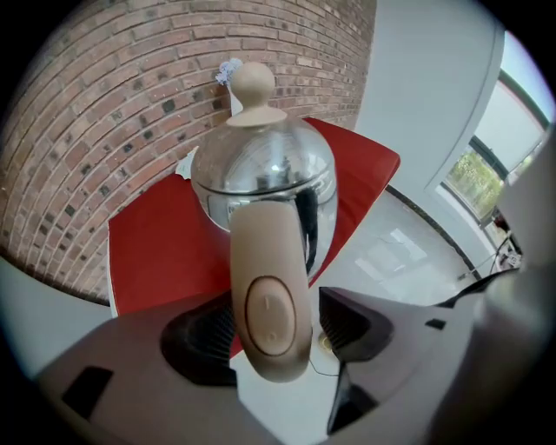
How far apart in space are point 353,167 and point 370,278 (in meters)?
0.874

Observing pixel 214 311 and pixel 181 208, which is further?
pixel 181 208

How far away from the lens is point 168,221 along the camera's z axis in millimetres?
293

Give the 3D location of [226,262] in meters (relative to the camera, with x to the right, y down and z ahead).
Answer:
(-0.103, 0.077, 0.236)

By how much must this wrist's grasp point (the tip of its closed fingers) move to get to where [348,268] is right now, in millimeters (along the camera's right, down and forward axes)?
(510, 287, 778)

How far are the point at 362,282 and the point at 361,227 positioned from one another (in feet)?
1.607

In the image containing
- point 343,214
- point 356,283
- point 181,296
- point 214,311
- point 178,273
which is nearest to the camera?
point 214,311

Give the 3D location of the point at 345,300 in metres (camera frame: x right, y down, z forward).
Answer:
(0.037, 0.044, 0.064)

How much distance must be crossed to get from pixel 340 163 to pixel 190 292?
1.786 ft

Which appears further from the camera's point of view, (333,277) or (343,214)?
(333,277)

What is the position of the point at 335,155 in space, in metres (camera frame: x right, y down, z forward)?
(0.211, -0.255, 0.440)

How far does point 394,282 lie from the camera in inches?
31.46

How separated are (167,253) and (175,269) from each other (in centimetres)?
5.3

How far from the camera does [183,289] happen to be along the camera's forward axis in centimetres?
20.5

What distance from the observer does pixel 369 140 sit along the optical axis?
53.6 cm

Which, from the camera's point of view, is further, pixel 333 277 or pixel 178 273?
pixel 333 277

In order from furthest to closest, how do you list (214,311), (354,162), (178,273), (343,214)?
(354,162) > (343,214) > (178,273) > (214,311)

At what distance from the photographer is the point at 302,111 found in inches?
26.33

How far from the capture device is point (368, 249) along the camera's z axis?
96.3cm

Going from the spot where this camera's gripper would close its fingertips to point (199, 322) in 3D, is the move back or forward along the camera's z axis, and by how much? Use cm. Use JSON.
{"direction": "back", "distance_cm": 6.3}

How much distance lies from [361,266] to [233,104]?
4.042ft

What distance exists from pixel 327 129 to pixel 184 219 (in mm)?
768

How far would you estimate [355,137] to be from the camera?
544 millimetres

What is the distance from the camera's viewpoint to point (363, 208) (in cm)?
30.0

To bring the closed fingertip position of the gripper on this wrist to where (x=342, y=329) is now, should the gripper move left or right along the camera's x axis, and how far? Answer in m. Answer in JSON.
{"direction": "right", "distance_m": 0.028}

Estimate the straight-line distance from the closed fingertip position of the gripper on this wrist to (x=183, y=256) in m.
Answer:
0.253

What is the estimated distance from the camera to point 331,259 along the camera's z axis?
240mm
